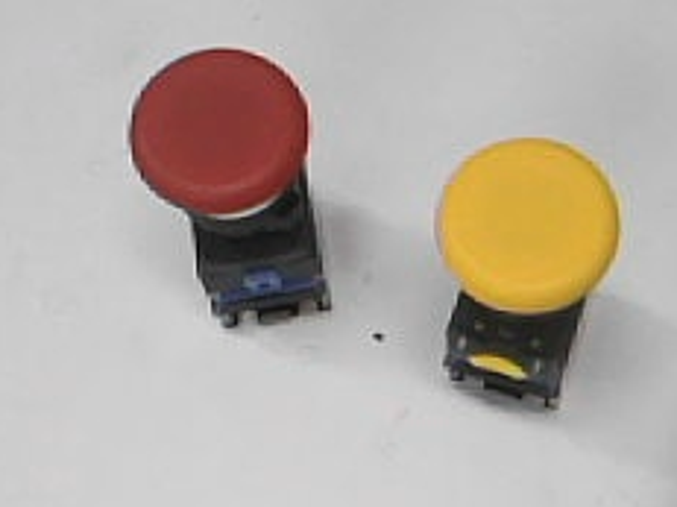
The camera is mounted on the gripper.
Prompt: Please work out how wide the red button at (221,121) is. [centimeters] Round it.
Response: 4 centimeters

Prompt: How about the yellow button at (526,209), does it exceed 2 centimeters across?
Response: Yes

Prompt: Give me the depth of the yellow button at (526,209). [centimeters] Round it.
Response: 30 centimeters

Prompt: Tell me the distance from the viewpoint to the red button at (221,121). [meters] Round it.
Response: 0.30 meters

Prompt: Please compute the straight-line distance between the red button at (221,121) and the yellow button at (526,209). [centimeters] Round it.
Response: 7 centimeters

